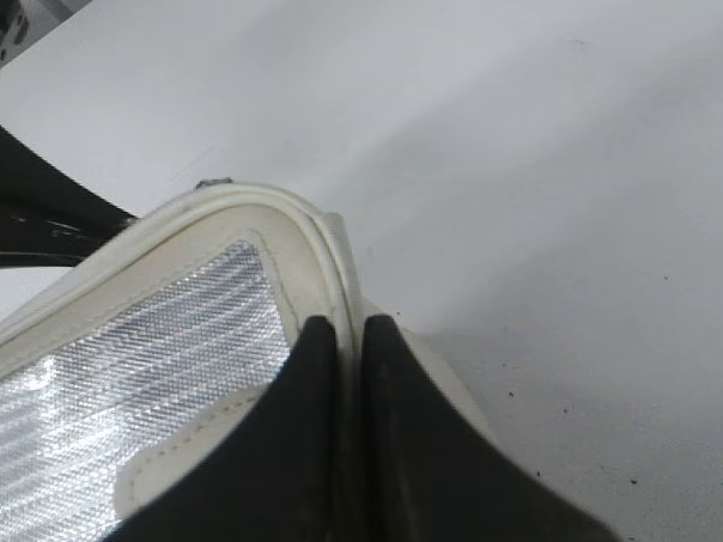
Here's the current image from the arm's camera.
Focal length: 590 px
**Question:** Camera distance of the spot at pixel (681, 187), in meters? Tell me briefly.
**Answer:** Relative to the camera, the spot at pixel (681, 187) sits at a depth of 0.231 m.

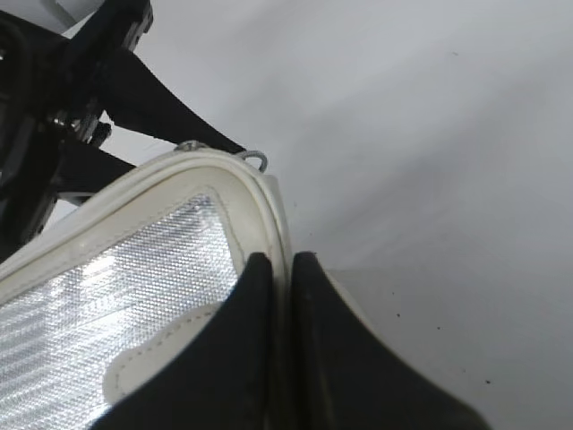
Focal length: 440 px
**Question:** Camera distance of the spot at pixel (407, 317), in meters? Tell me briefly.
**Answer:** Relative to the camera, the spot at pixel (407, 317) sits at a depth of 0.227 m.

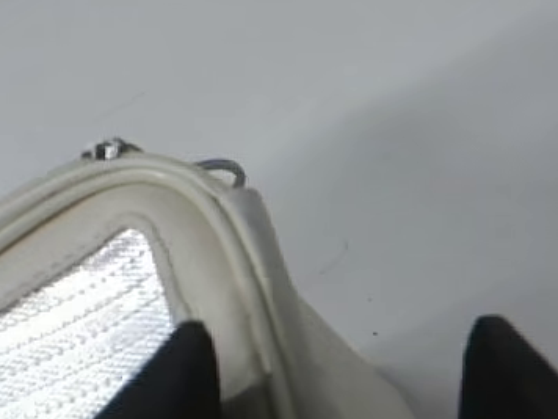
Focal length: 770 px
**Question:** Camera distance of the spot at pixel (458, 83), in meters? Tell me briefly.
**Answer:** Relative to the camera, the spot at pixel (458, 83) sits at a depth of 0.304 m.

